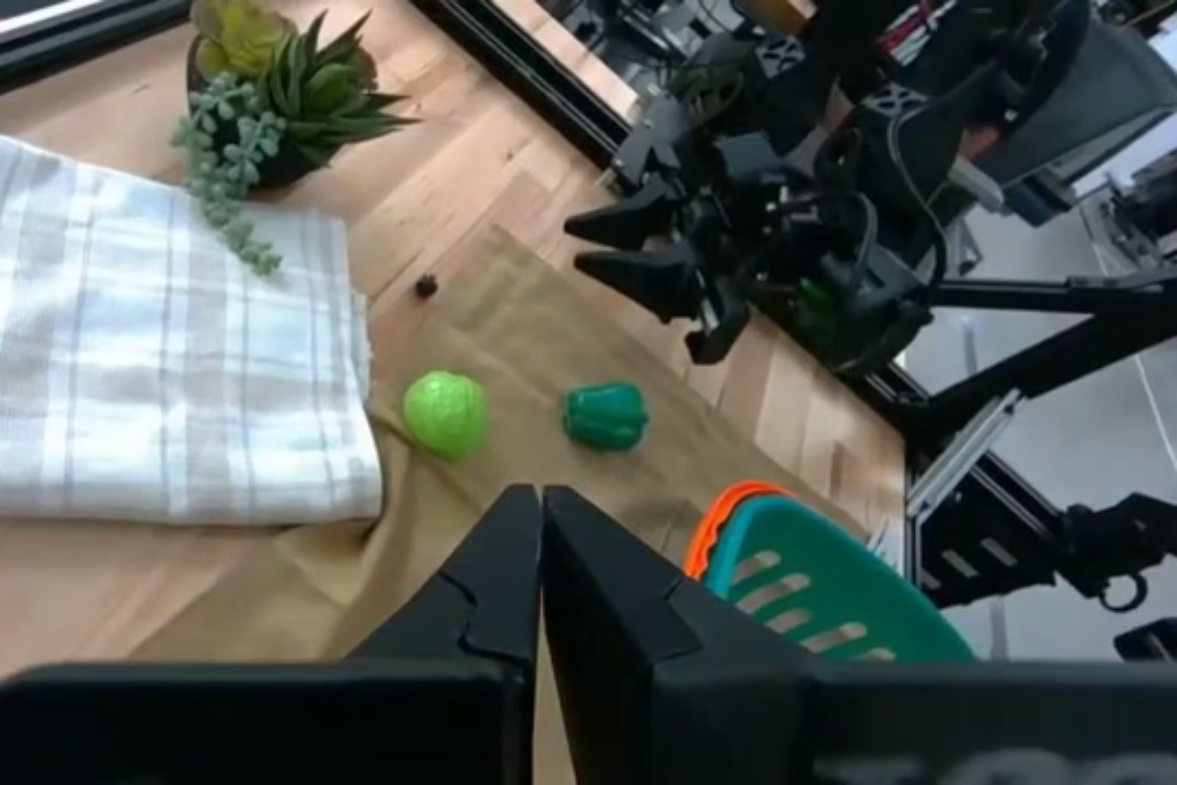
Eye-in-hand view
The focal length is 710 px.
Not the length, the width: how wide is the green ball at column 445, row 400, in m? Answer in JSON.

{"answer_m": 0.048}

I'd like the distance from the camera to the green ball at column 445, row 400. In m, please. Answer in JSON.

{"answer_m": 0.403}

